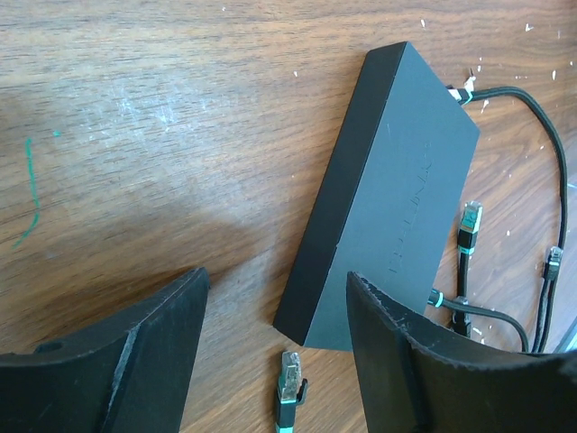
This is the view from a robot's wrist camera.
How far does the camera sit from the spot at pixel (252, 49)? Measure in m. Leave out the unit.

0.150

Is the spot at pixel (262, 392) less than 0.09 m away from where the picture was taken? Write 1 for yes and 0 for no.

0

